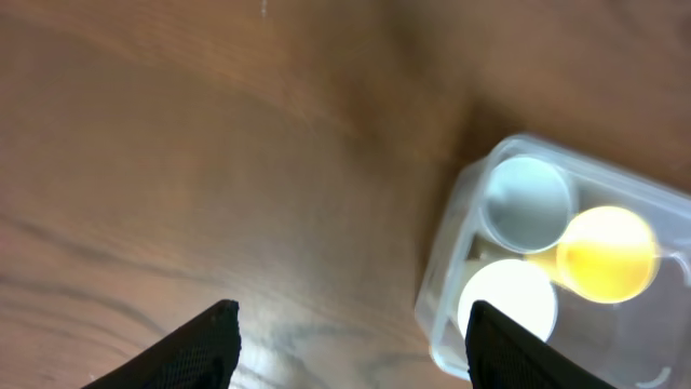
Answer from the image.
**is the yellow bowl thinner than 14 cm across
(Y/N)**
Y

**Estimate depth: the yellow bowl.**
28.8 cm

